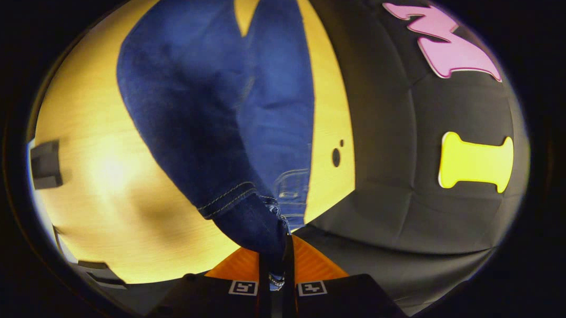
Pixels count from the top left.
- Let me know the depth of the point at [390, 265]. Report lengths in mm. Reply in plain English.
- The camera is separated from the point at [390, 265] by 376 mm.
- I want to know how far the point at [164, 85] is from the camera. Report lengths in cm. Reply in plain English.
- The point at [164, 85] has a depth from the camera of 13.1 cm.
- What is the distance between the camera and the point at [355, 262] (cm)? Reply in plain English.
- The distance from the camera to the point at [355, 262] is 45.2 cm.
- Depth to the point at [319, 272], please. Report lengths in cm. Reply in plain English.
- In camera coordinates, the point at [319, 272] has a depth of 7.7 cm.
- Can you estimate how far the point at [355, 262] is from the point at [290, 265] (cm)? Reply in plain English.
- Going straight from the point at [290, 265] to the point at [355, 262] covers 56.1 cm.
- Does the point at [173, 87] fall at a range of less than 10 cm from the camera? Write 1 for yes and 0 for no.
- 0
